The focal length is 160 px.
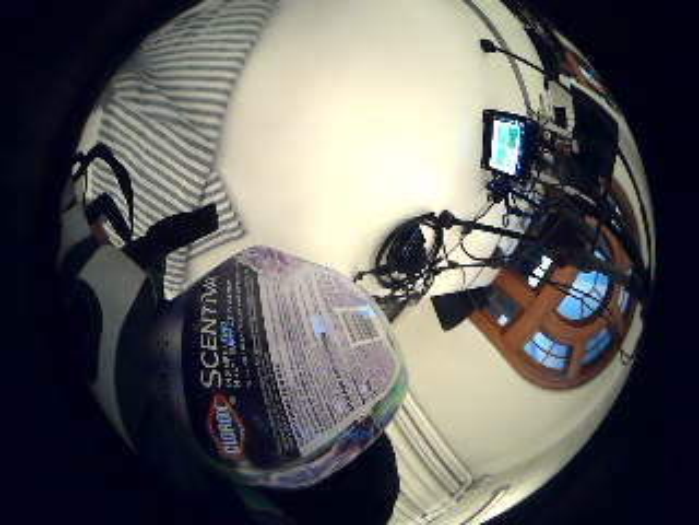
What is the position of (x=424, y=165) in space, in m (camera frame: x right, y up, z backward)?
(0.109, 0.137, -0.225)

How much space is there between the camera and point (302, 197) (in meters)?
0.180

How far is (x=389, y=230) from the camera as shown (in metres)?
0.269

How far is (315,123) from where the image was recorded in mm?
140

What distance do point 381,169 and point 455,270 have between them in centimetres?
49.5

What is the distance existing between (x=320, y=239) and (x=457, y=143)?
289 millimetres

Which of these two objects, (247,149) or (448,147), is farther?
(448,147)

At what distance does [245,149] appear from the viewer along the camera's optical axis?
0.410ft

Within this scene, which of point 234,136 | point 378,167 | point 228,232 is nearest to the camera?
point 234,136

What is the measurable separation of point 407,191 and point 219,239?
10.24 inches

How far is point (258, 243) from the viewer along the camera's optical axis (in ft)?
0.605

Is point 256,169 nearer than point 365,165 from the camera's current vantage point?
Yes

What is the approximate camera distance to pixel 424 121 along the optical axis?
183 millimetres

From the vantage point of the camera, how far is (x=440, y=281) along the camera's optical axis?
0.526 m

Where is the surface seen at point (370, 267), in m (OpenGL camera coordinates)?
(0.028, -0.027, -0.298)

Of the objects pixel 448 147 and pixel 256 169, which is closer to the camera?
pixel 256 169

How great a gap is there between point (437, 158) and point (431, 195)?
0.066m

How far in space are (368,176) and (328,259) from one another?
0.130 m

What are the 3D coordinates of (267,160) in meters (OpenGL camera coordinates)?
(-0.088, 0.094, -0.141)

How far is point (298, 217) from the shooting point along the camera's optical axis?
191 millimetres

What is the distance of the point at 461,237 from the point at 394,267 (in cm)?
28.9

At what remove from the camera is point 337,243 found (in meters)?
0.238

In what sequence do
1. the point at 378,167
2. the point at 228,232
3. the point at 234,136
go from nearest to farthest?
the point at 234,136
the point at 228,232
the point at 378,167
